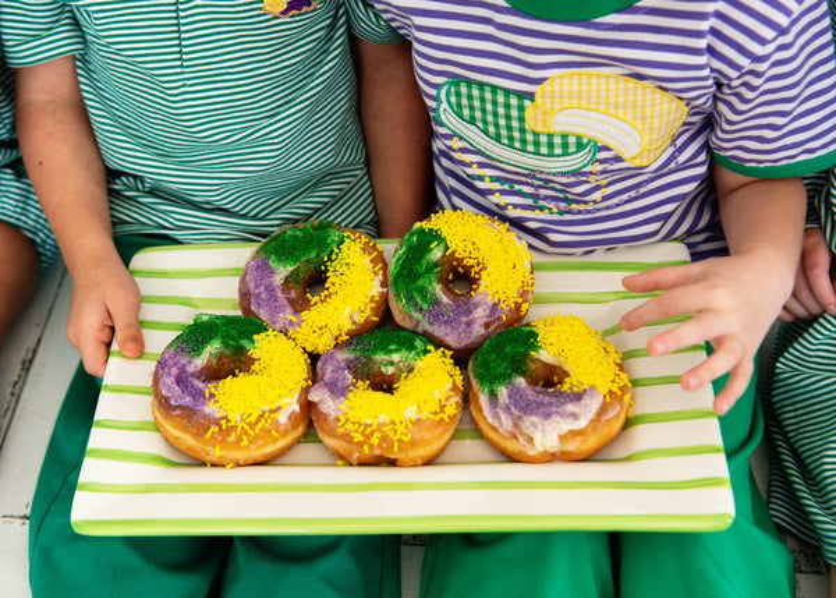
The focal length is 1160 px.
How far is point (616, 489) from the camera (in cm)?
63.7
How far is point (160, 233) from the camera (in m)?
0.865
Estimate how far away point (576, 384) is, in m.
0.659
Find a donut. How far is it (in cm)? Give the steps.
Location: (548, 391)
Edges: (470, 389), (630, 392)
Size in pixels = sqrt((630 - 470)**2 + (392 - 389)**2) = 160 px
Real size ~ 9.2 cm
Depth = focal length * real size / size in pixels = 1160 * 9.2 / 160 = 66.7 cm
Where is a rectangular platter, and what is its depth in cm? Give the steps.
Location: (417, 496)
Edges: (94, 435), (718, 435)
Size in pixels = 718 - 94 = 624 px
Real size ~ 35.4 cm
Depth = focal length * real size / size in pixels = 1160 * 35.4 / 624 = 65.8 cm
